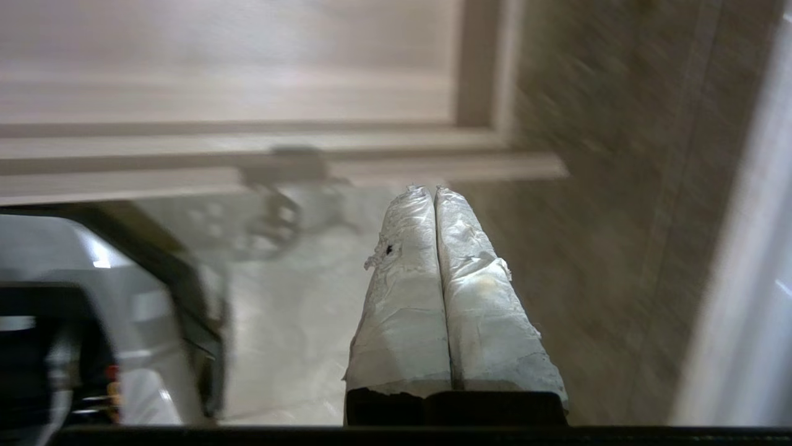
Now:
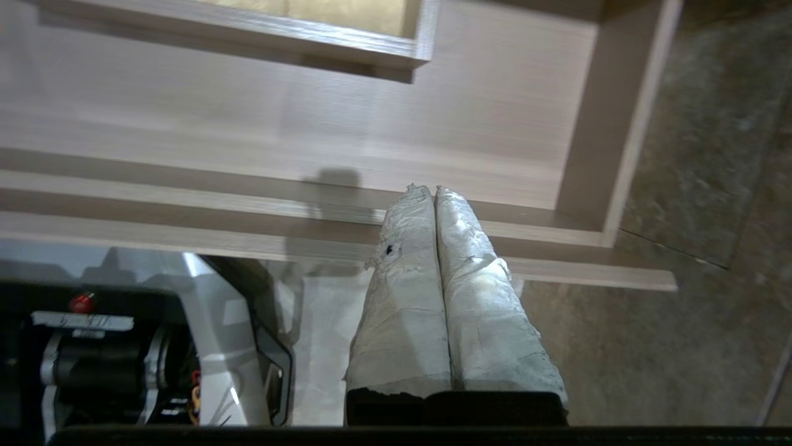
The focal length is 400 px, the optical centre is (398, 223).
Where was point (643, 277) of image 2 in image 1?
[532, 165]
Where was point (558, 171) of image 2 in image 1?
[447, 78]
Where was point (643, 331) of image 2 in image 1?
[549, 226]
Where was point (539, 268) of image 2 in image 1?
[427, 170]
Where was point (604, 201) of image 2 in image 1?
[492, 96]
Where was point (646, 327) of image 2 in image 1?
[551, 222]
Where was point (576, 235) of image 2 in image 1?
[469, 136]
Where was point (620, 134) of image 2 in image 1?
[498, 22]
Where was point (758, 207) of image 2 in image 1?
[631, 79]
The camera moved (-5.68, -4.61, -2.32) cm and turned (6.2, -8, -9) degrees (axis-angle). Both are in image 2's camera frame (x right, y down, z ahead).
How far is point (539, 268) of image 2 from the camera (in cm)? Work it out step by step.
Match in image 1: (427, 170)
Lens distortion: small
Corrected for the turn = (427, 170) rotated by (-6.2, 8, 9) degrees = (488, 222)
Disparity in x = 488 − 539 = -51 px
Pixels from centre = 488 − 398 = 90 px
Depth = (focal length × move right − pixels from centre × move ahead) / disparity = (400 × (-5.68) − 90 × (-2.32)) / (-51) = (-2272 − (-208.8)) / (-51) = -2063.2 / (-51) = 40.5 cm
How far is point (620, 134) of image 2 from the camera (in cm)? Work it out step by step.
Match in image 1: (498, 22)
Lens distortion: small
Corrected for the turn = (498, 22) rotated by (-6.2, 8, 9) degrees = (581, 87)
Disparity in y = 87 − 134 = -47 px
Pixels from centre = 87 − 223 = -136 px
Depth = (focal length × move down − pixels from centre × move ahead) / disparity = (400 × (-4.61) − (-136) × (-2.32)) / (-47) = (-1844 − 315.52) / (-47) = -2159.52 / (-47) = 45.9 cm
